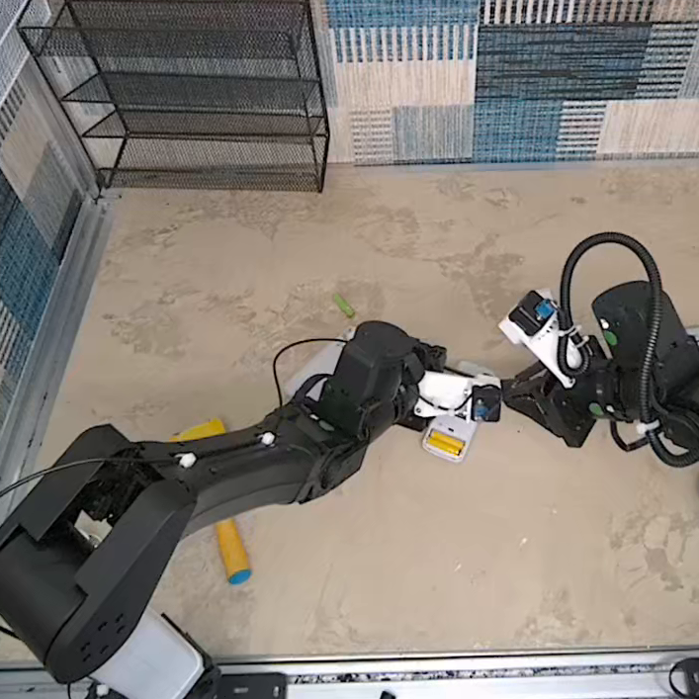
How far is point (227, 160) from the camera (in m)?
1.243
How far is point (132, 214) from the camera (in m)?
1.181
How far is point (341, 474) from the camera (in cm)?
67.8
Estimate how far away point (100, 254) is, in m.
1.146
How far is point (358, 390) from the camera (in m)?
0.689
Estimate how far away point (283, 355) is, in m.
0.738
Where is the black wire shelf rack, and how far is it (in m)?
(168, 77), 1.130 m
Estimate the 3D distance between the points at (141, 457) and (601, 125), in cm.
92.9
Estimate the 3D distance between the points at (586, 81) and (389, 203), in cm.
36.2
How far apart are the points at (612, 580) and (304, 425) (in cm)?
41.9
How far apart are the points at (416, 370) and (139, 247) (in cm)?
62.3
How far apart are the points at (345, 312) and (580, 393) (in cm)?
42.4
